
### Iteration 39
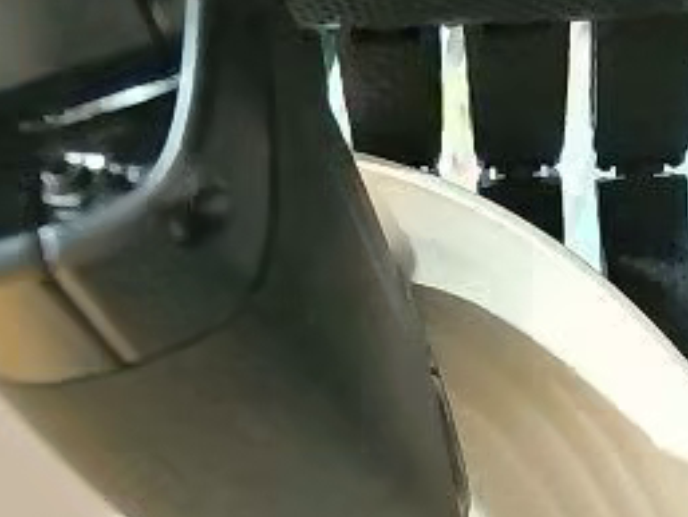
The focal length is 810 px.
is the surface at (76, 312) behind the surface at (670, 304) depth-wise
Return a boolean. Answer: False
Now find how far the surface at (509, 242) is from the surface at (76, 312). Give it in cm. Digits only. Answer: 6.3

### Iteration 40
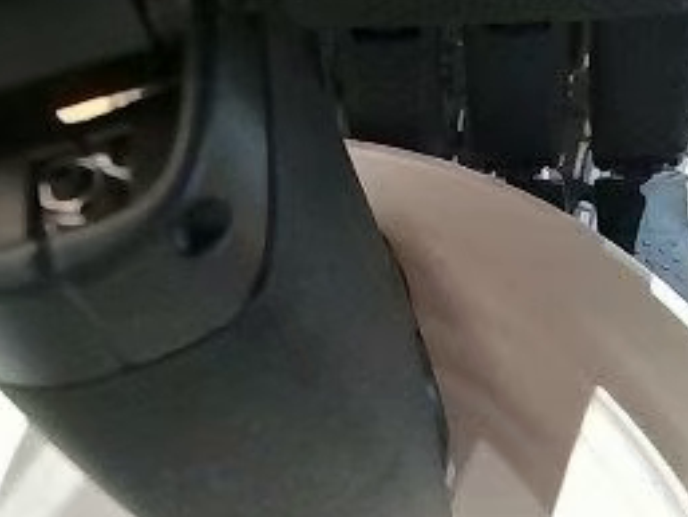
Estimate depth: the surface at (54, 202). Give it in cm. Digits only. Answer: 5.9
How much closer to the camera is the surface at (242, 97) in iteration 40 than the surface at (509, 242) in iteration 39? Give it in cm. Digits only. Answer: 4.6
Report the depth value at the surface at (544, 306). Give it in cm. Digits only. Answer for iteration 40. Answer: 10.7

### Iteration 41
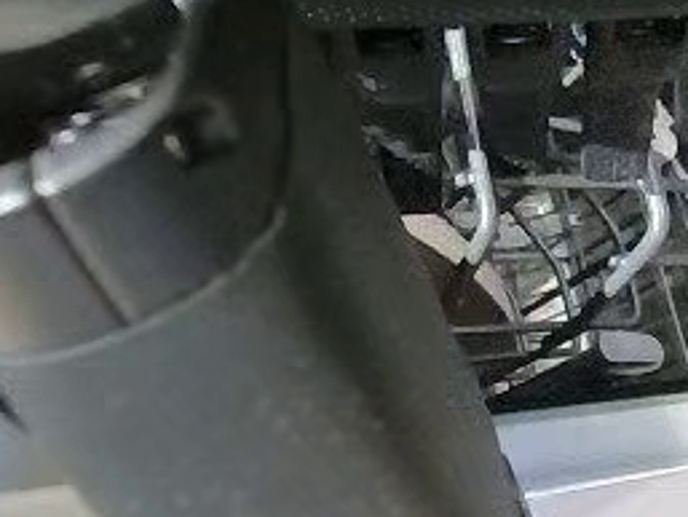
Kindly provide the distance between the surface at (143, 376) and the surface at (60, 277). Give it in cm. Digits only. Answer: 0.9
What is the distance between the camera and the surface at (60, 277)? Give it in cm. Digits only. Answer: 5.5
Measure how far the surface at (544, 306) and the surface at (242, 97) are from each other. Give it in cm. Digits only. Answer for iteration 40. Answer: 6.0
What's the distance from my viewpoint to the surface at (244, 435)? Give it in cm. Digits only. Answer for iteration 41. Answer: 6.3
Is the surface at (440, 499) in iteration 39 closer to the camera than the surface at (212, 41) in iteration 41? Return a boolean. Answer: False
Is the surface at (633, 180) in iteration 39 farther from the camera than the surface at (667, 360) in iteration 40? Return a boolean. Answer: True
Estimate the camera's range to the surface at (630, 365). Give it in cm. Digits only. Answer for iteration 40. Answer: 10.4
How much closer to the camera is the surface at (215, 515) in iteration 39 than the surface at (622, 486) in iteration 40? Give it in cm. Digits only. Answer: 3.0
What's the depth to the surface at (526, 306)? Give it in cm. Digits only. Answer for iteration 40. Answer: 10.8
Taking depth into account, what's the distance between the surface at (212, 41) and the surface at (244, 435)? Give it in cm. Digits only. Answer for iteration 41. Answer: 2.9
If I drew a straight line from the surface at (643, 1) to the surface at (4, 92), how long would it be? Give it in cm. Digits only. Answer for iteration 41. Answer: 5.0
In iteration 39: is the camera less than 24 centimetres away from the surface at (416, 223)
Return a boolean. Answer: True
